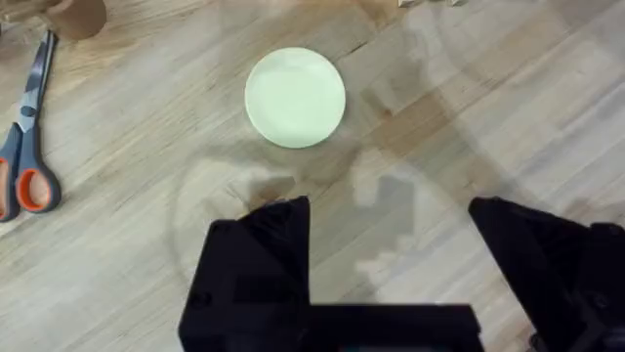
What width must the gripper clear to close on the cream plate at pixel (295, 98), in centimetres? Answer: 11.6
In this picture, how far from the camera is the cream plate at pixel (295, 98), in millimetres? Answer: 410
